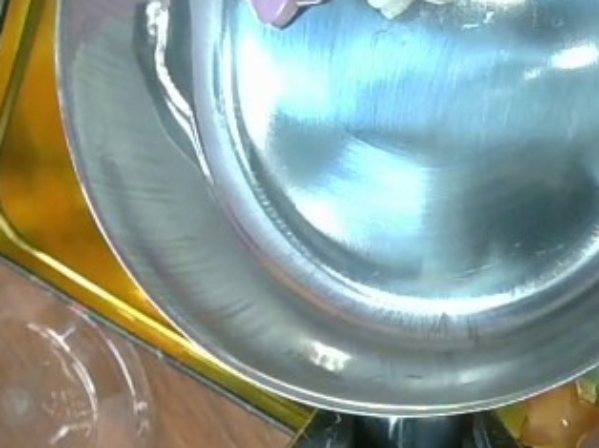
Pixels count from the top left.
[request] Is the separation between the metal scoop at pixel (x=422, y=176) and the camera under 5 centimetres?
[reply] nope
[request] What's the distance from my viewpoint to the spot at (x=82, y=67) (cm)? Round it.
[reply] Estimated at 13 centimetres.
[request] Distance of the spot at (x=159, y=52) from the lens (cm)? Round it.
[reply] Around 13 centimetres.
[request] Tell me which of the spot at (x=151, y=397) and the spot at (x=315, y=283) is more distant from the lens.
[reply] My answer is the spot at (x=151, y=397).
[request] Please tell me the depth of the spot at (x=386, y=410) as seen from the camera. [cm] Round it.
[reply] Approximately 12 centimetres.
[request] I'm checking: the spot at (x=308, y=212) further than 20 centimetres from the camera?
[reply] nope
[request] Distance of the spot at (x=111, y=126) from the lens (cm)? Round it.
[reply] Its depth is about 13 centimetres.
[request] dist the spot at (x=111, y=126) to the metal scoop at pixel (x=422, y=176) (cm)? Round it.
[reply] approx 5 centimetres
